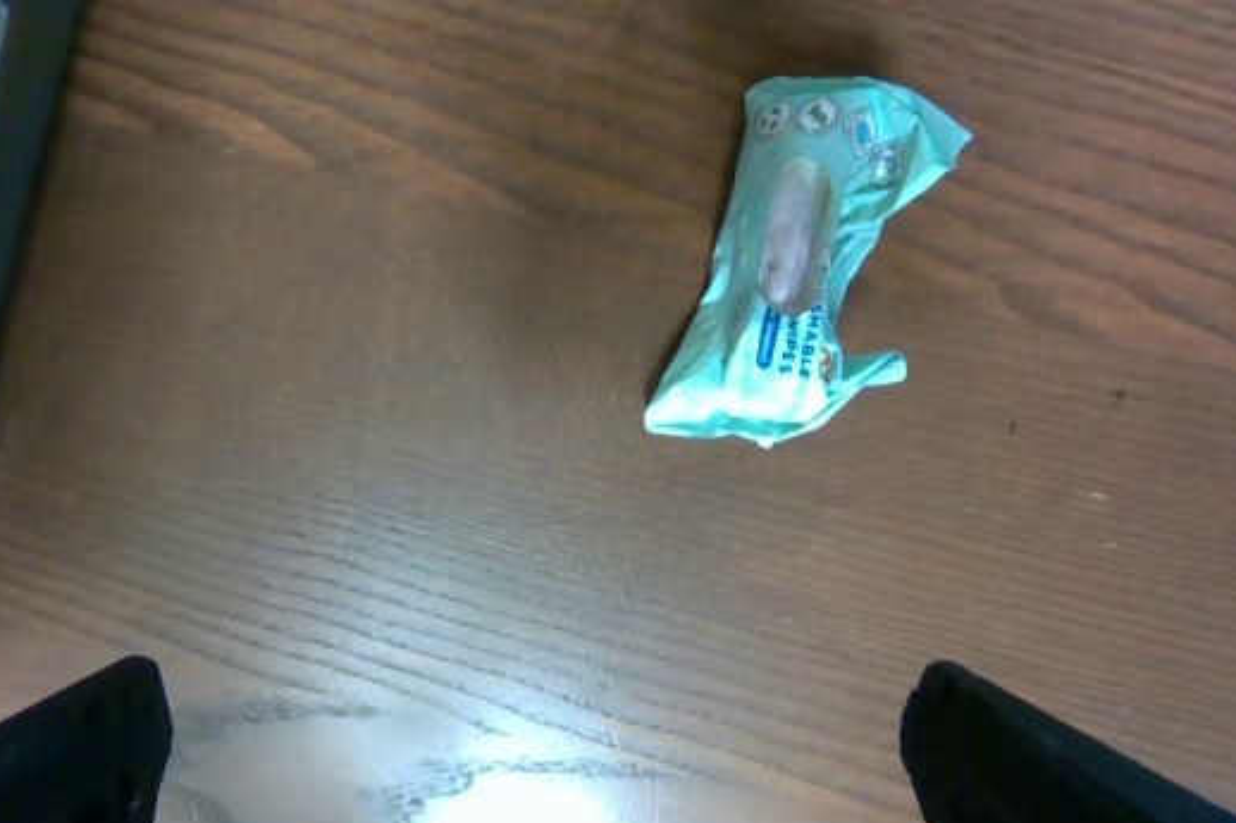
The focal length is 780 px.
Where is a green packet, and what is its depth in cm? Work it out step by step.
Position in the image: (850, 144)
Endpoints: (760, 441), (875, 82)
Span in pixels = √((875 - 760)² + (441 - 82)²) = 377 px
Actual span ≈ 11.0 cm
Depth = focal length · actual span / span in pixels = 780 · 11.0 / 377 = 22.8 cm
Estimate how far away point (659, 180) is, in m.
0.27
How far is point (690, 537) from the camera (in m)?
0.27
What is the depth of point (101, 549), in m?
0.27
